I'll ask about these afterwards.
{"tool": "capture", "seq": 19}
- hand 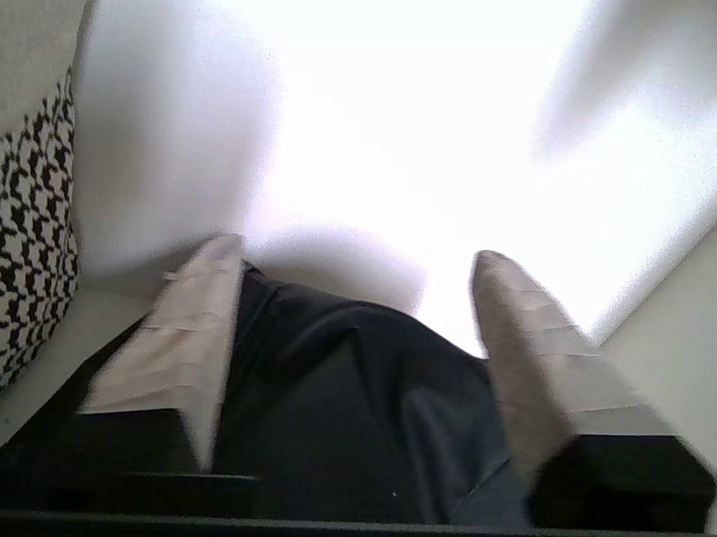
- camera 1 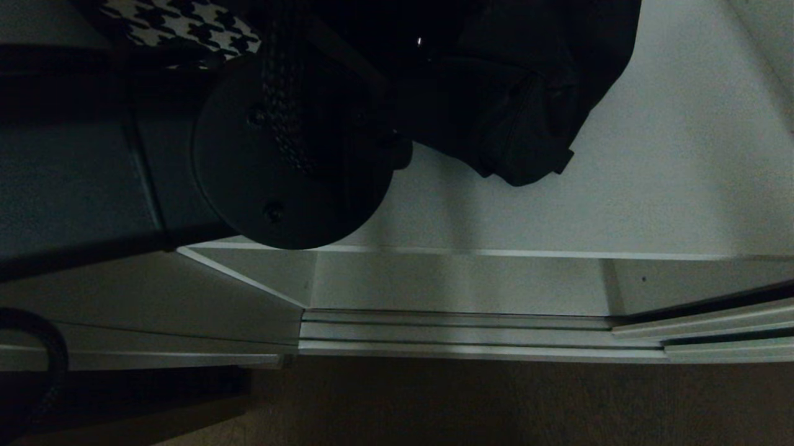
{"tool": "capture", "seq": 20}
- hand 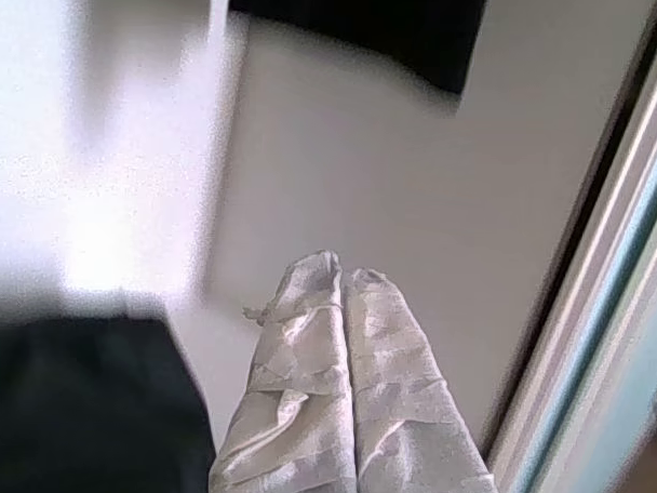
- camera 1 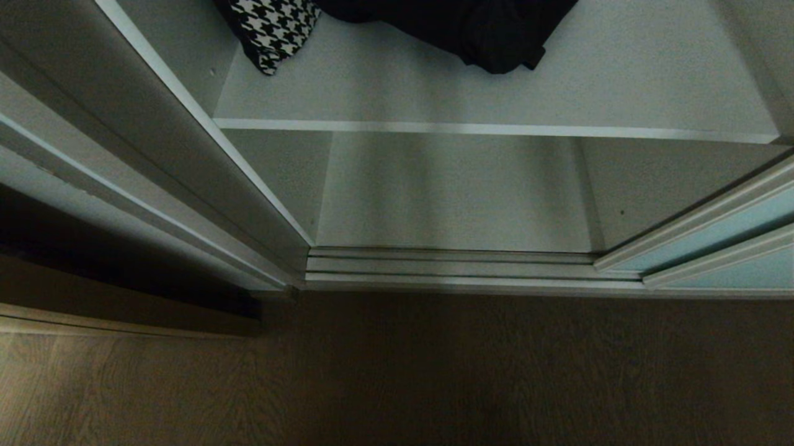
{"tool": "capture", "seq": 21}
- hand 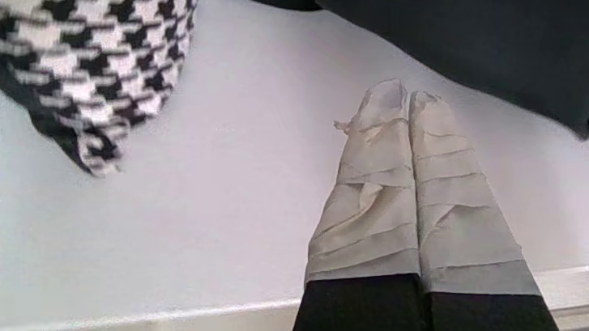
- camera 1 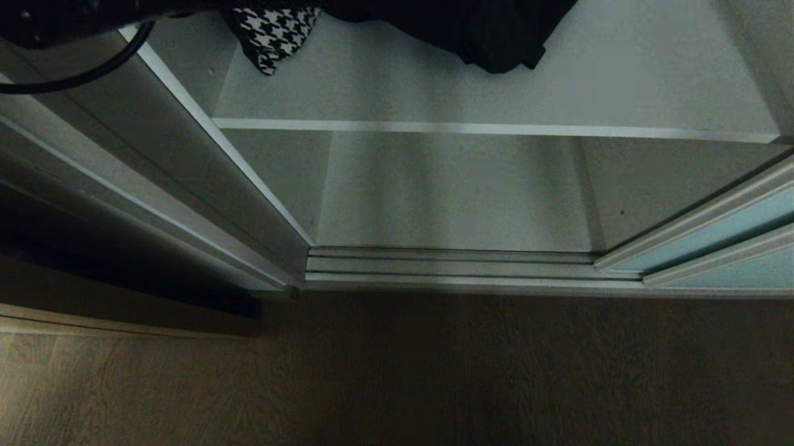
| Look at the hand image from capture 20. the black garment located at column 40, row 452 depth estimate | 56.6 cm. |
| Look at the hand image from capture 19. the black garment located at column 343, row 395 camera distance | 30.9 cm. |
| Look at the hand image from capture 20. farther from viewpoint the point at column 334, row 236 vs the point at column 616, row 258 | The point at column 334, row 236. |
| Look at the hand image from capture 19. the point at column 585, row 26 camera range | 38.0 cm. |
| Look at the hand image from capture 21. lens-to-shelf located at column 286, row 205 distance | 29.9 cm. |
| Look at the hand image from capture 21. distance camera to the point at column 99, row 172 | 29.7 cm. |
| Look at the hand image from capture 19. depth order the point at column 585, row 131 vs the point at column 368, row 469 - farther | The point at column 585, row 131. |
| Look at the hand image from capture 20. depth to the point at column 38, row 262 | 82.8 cm. |
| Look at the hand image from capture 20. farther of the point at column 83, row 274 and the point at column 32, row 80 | The point at column 83, row 274. |
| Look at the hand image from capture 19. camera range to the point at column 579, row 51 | 39.1 cm. |
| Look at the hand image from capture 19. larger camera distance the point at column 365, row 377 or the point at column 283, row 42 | The point at column 283, row 42. |
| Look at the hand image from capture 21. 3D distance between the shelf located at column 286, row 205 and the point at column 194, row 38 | 12.2 cm. |
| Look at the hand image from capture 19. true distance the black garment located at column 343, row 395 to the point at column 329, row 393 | 0.9 cm. |
